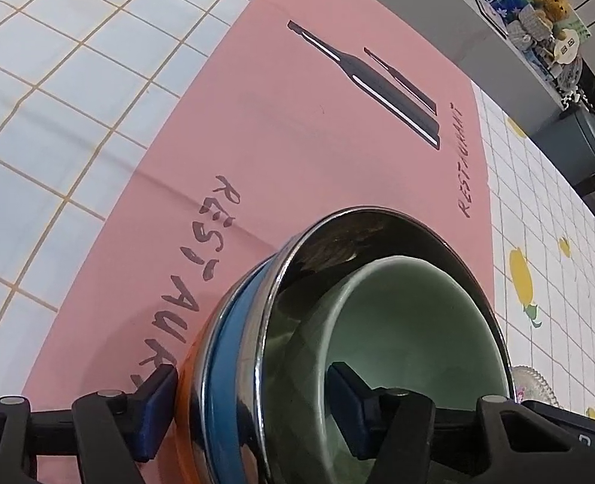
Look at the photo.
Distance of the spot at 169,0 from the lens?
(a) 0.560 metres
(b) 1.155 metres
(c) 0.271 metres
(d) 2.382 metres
(c)
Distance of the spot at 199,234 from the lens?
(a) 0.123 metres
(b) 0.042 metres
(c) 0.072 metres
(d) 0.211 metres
(d)
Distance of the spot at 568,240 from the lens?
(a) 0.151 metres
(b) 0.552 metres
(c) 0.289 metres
(b)
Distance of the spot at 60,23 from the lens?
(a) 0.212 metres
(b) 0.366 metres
(a)
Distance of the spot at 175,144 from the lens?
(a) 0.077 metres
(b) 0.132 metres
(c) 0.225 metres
(c)
